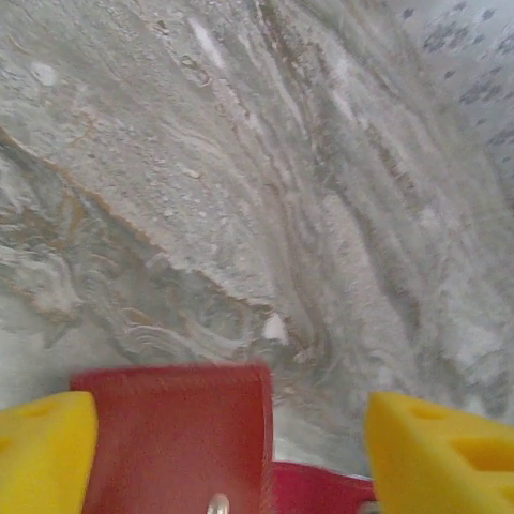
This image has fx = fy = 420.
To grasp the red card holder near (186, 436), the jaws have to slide left.
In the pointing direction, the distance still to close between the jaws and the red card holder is 2 inches.
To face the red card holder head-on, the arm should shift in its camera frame down.
